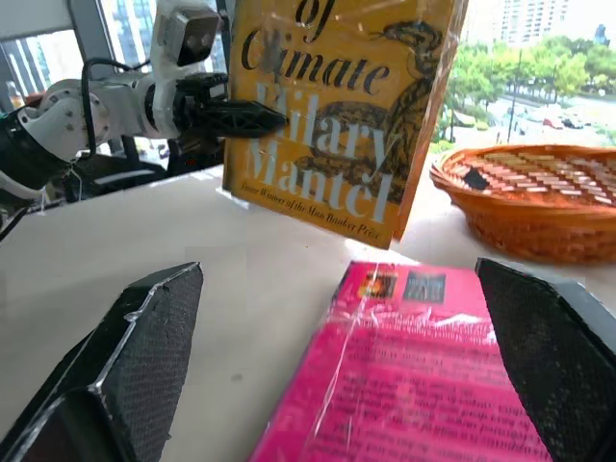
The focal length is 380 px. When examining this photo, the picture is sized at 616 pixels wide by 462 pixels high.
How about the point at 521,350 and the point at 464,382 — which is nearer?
the point at 521,350

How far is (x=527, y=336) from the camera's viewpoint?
78 mm

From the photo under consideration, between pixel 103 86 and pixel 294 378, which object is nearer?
pixel 294 378

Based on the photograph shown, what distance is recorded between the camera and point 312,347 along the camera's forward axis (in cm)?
24.9

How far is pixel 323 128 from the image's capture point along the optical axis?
26.4 cm

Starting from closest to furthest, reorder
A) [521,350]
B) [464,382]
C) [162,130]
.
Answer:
[521,350]
[464,382]
[162,130]

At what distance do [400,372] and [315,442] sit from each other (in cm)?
6.4

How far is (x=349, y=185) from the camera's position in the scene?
0.265 m

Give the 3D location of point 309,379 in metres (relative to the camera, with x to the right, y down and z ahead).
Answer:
(0.004, 0.089, 0.226)

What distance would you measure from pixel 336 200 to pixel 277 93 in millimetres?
89

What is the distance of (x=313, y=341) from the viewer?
25.4 cm

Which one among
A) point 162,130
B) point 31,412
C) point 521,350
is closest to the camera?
point 31,412

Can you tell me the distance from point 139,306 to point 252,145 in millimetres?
243

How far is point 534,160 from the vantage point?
1.568 feet

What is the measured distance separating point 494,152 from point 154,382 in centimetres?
51.3

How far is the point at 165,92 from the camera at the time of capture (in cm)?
30.5

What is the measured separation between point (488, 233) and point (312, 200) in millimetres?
208

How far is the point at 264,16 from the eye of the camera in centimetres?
26.0

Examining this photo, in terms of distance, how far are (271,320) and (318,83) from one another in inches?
7.37

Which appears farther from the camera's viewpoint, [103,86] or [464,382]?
[103,86]

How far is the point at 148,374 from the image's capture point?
0.224ft

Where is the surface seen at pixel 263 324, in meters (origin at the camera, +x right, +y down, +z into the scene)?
(-0.032, 0.077, 0.310)

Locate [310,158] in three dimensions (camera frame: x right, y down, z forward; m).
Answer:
(0.006, -0.053, 0.276)
